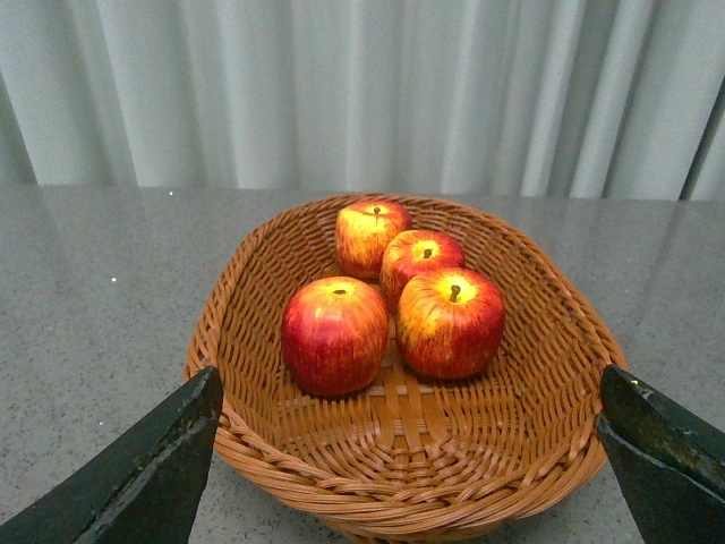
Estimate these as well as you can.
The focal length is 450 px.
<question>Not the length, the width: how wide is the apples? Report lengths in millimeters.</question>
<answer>63 mm</answer>
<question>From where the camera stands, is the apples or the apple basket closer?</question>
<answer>the apple basket</answer>
